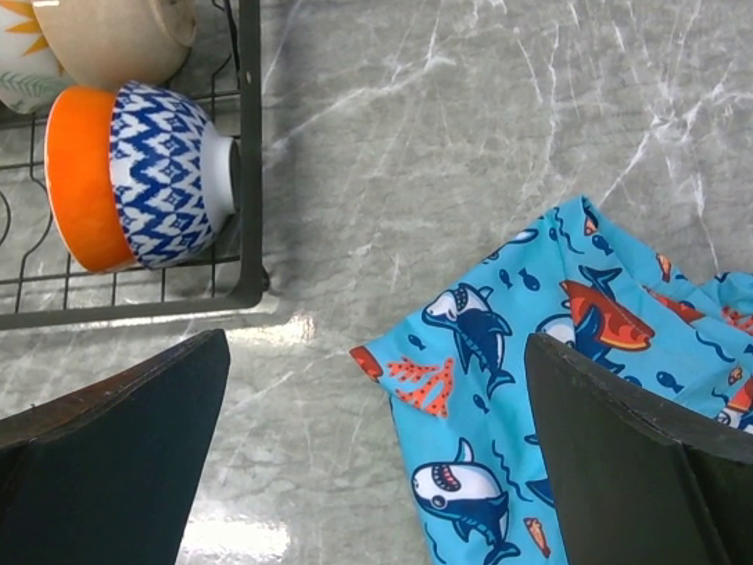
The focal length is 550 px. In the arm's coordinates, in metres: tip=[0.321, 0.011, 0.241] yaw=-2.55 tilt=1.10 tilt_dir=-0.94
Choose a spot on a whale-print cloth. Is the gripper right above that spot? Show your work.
Whale-print cloth: pixel (728, 349)
Where the gripper would land: (412, 375)
Offset right in the picture ~ 0.184 m
Offset up in the picture ~ 0.014 m
Picture right, in the arm's axes = (cos(yaw), sin(yaw)) = (cos(-2.55), sin(-2.55)) = (-0.830, -0.558)
Picture up, in the arm's axes = (-sin(yaw), cos(yaw)) = (0.558, -0.830)
Move = offset right * picture right + offset up * picture up = 0.184 * (-0.830, -0.558) + 0.014 * (0.558, -0.830) = (-0.145, -0.114) m
New position = tip + move = (0.321, 0.011) + (-0.145, -0.114) = (0.176, -0.103) m
Distance to move = sqrt((-0.145)**2 + (-0.114)**2) = 0.184 m
Lined up (within 0.02 m)? 0.184 >= 0.02, so no
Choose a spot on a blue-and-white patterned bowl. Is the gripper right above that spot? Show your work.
Blue-and-white patterned bowl: pixel (169, 156)
Where the gripper would land: (412, 375)
Offset right in the picture ~ -0.130 m
Offset up in the picture ~ 0.116 m
Picture right, in the arm's axes = (cos(yaw), sin(yaw)) = (cos(-2.55), sin(-2.55)) = (-0.830, -0.558)
Picture up, in the arm's axes = (-sin(yaw), cos(yaw)) = (0.558, -0.830)
Move = offset right * picture right + offset up * picture up = -0.130 * (-0.830, -0.558) + 0.116 * (0.558, -0.830) = (0.173, -0.024) m
New position = tip + move = (0.321, 0.011) + (0.173, -0.024) = (0.494, -0.013) m
Distance to move = sqrt(0.173**2 + (-0.024)**2) = 0.175 m
Lined up (within 0.02 m)? 0.175 >= 0.02, so no
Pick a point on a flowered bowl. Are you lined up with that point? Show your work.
Flowered bowl: pixel (18, 64)
Where the gripper would land: (412, 375)
Offset right in the picture ~ -0.248 m
Offset up in the picture ~ 0.193 m
Picture right, in the arm's axes = (cos(yaw), sin(yaw)) = (cos(-2.55), sin(-2.55)) = (-0.830, -0.558)
Picture up, in the arm's axes = (-sin(yaw), cos(yaw)) = (0.558, -0.830)
Move = offset right * picture right + offset up * picture up = -0.248 * (-0.830, -0.558) + 0.193 * (0.558, -0.830) = (0.314, -0.022) m
New position = tip + move = (0.321, 0.011) + (0.314, -0.022) = (0.635, -0.011) m
Distance to move = sqrt(0.314**2 + (-0.022)**2) = 0.315 m
Lined up (within 0.02 m)? 0.315 >= 0.02, so no
